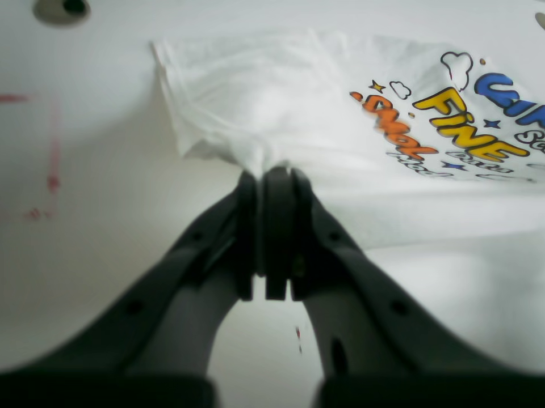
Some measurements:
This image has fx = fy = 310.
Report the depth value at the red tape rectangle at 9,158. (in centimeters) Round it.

Close to 32 centimeters.

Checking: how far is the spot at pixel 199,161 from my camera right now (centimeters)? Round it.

36 centimeters or so.

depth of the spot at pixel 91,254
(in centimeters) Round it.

The depth is 30 centimeters.

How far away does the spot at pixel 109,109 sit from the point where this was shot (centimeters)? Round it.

I'd say 36 centimeters.

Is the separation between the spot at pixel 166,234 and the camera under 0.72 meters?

Yes

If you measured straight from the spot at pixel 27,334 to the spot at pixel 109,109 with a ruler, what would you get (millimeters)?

About 246 millimeters, straight-line.

